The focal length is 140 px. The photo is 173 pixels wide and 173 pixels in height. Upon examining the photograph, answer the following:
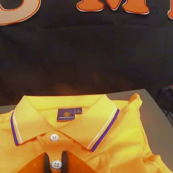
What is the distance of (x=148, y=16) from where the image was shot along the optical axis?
1.849 feet

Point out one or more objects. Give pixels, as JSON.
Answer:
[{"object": "grey board", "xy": [161, 123]}, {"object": "folded yellow polo shirt", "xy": [122, 154]}, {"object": "white button", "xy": [56, 164]}]

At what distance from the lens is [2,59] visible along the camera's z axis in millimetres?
572

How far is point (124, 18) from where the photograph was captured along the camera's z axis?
1.836 feet

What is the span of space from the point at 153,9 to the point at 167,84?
568 mm

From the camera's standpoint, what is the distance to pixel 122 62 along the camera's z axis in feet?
2.300

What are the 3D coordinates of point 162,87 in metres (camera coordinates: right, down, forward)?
(0.526, -0.007, 0.864)

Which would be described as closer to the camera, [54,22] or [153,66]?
[54,22]

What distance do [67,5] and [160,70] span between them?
2.175ft

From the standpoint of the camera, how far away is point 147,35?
63.2 cm

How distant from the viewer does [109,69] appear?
714mm

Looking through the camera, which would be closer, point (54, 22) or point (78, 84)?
point (54, 22)

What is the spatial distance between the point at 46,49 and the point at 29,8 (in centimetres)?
23.5

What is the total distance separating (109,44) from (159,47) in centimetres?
31.5

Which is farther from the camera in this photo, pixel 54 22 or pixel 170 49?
pixel 170 49

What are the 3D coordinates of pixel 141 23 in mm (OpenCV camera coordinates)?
(289, -354, 585)

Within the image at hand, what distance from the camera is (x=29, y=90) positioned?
710 millimetres

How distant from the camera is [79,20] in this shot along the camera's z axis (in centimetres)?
53.5
